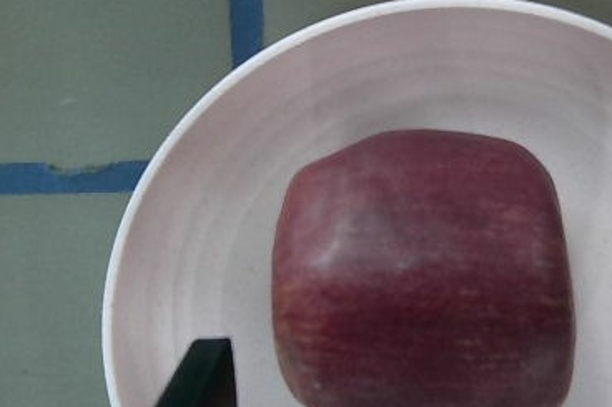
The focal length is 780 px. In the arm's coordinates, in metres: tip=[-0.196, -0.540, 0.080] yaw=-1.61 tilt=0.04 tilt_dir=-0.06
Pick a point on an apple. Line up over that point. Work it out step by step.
Apple: at (424, 303)
Spot straight below the gripper: (466, 360)
Offset right in the image ≈ -0.009 m
Offset up in the image ≈ 0.013 m
Image right, in the arm's axes = (cos(yaw), sin(yaw)) = (cos(-1.61), sin(-1.61)) = (-0.039, -0.999)
Image up, in the arm's axes = (-sin(yaw), cos(yaw)) = (0.999, -0.039)
Move = offset right · image right + offset up · image up = -0.009 · (-0.039, -0.999) + 0.013 · (0.999, -0.039) = (0.013, 0.008) m
Target = tip + move = (-0.196, -0.540) + (0.013, 0.008) = (-0.183, -0.532) m
Length of the move = √(0.013² + 0.008²) = 0.015 m
Lined up to begin with (within 0.02 m)? 0.015 < 0.02, so yes
